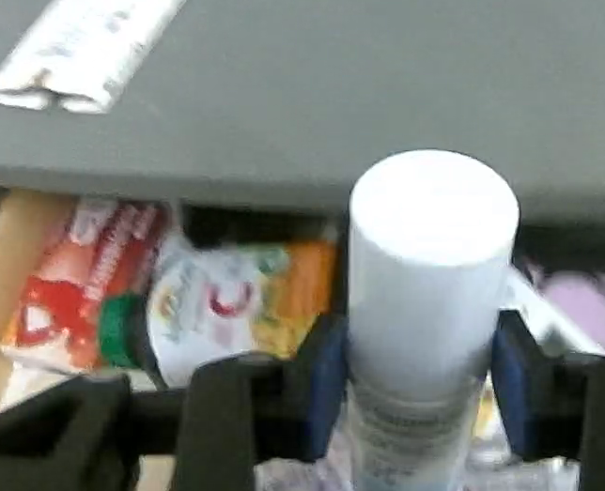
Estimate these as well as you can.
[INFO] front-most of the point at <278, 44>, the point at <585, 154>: point at <585, 154>
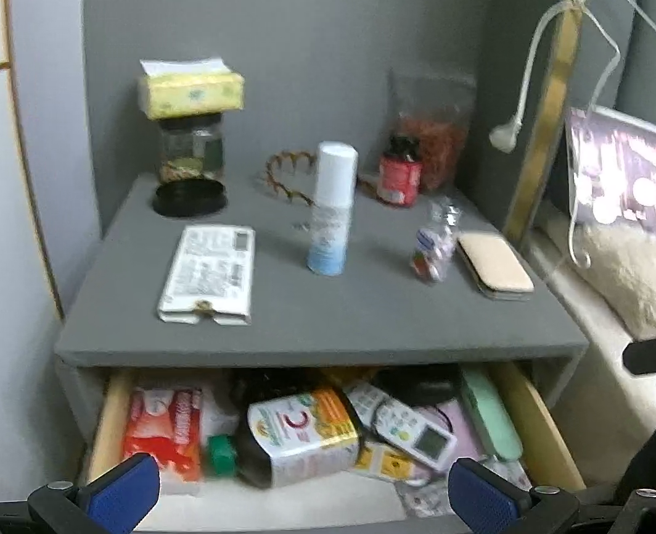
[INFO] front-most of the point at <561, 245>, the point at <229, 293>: point at <229, 293>
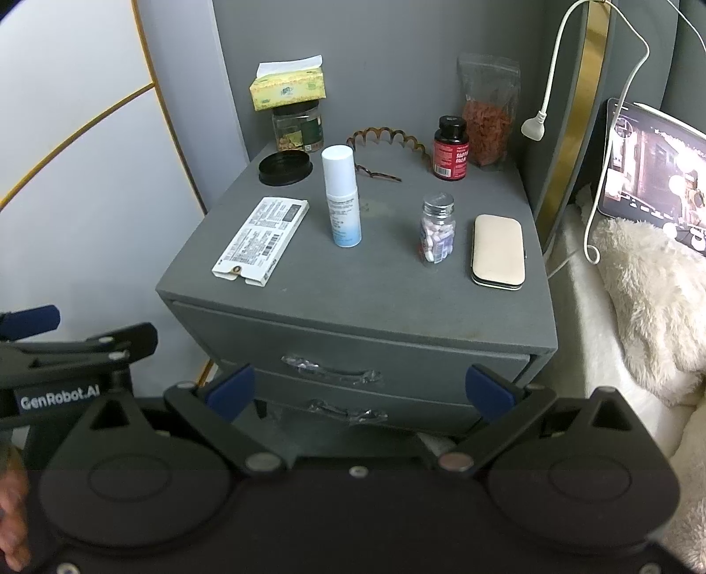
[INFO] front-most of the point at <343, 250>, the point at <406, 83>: point at <343, 250>
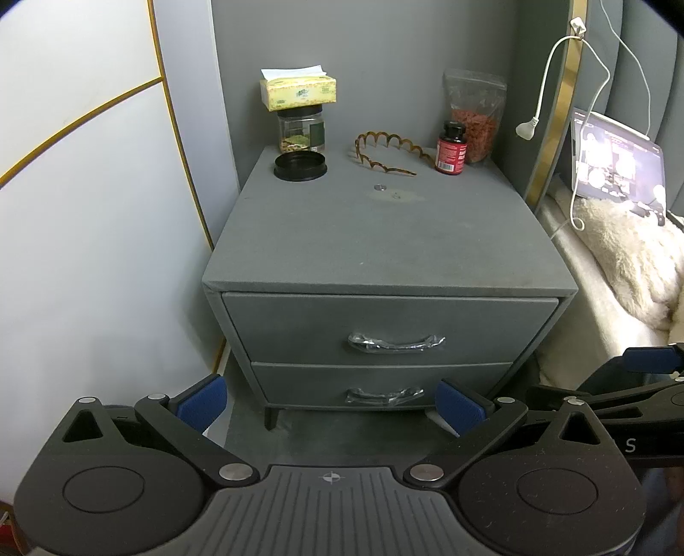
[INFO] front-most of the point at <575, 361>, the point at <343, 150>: point at <575, 361>
